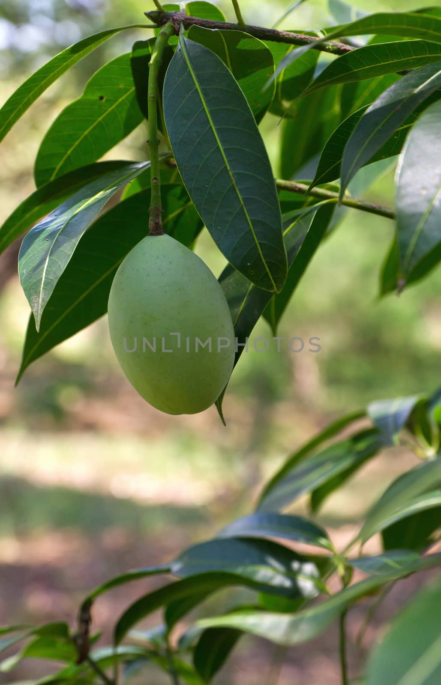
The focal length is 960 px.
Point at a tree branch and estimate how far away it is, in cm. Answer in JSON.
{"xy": [247, 28], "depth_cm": 53.6}
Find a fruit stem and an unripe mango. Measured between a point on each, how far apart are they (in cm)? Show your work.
Fruit stem: pixel (154, 129), depth ≈ 49.3 cm
Unripe mango: pixel (171, 327), depth ≈ 48.1 cm
Gap in the image plane ≈ 10.2 cm
Depth gap = 49.3 - 48.1 = 1.2 cm
Straight-line distance = sqrt(gap in the image plane^2 + depth gap^2) = sqrt(10.2^2 + 1.2^2) = 10.3 cm
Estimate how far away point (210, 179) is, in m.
0.474
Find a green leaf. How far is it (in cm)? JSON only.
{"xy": [223, 164], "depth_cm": 47.3}
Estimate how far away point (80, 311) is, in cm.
61.9
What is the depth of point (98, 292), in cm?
61.9
